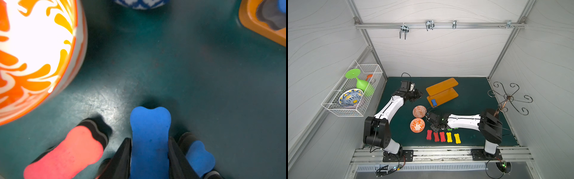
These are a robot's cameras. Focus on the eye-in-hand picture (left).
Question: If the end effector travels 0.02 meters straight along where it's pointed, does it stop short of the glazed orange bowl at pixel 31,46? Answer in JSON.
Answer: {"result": true}

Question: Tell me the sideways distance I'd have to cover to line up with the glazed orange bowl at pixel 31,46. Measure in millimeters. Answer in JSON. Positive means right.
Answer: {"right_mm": -110}

